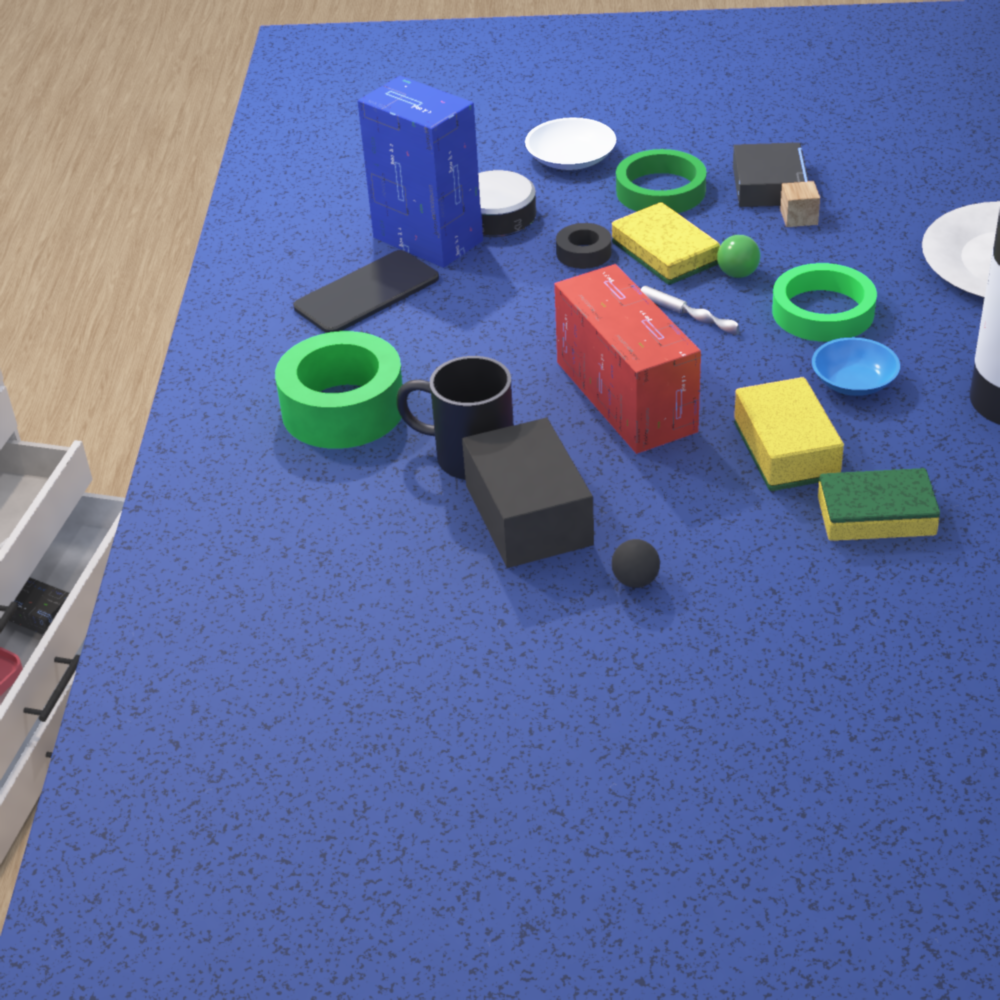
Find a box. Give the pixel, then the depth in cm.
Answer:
(628, 358), 149.9 cm

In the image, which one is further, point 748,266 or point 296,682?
point 748,266

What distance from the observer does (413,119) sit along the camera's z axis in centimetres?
169.3

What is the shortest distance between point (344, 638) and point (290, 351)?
338mm

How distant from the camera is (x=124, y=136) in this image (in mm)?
3691

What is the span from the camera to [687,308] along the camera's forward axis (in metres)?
1.690

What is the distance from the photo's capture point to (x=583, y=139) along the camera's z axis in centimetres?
195.7

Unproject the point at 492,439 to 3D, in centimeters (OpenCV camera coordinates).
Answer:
(-0.6, -5.2, 148.2)

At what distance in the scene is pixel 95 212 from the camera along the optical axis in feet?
11.362

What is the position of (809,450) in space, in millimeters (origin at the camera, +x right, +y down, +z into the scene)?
(264, -42, 1476)

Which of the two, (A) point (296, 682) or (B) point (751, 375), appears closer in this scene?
(A) point (296, 682)

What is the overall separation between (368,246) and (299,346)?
0.250 metres

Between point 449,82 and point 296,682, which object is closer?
point 296,682

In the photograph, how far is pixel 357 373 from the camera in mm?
1632

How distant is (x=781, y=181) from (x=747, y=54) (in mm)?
346

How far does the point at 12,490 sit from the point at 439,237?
104.3 centimetres

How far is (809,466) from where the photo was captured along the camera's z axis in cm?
148.7

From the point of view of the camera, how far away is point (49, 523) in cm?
243.1
